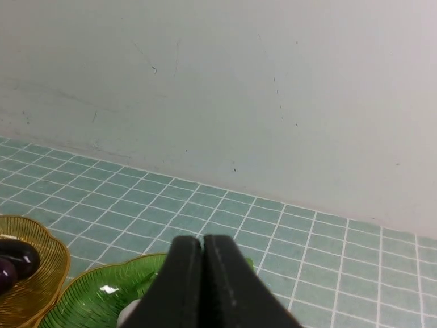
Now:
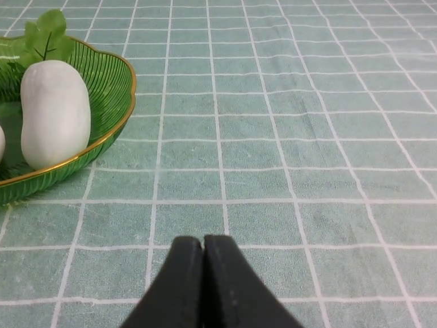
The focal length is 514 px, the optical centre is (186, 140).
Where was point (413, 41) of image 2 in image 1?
out of view
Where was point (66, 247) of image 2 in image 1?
out of view
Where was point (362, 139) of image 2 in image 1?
out of view
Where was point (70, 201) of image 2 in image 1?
out of view
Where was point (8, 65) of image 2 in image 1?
hidden
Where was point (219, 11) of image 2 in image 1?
[391, 260]
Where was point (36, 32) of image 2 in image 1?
hidden
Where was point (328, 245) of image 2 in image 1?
out of view
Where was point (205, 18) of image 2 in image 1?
[377, 266]
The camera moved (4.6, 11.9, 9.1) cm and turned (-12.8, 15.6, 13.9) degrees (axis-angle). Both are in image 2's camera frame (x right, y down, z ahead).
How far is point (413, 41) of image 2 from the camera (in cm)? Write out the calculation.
In image 1: out of view, so can't triangulate
Depth by eye ≈ 57.4 cm
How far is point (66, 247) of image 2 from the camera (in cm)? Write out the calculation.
In image 1: out of view, so can't triangulate
Depth by eye ≈ 31.9 cm
